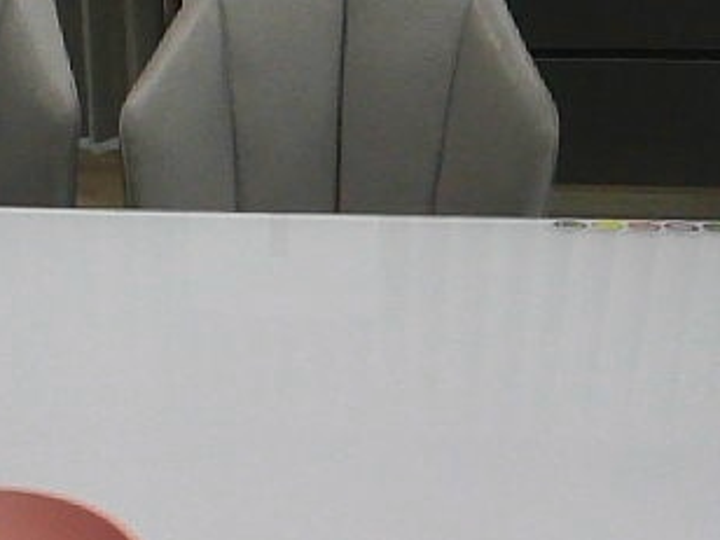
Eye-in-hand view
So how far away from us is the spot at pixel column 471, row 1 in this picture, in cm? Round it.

126

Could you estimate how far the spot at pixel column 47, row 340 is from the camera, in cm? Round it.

67

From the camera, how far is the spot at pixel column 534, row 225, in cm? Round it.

89

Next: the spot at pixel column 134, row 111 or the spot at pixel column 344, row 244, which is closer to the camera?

spot at pixel column 344, row 244

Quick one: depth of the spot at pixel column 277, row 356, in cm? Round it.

65

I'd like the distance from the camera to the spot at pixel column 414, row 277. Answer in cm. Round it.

78

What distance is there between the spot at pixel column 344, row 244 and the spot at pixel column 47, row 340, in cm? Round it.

26

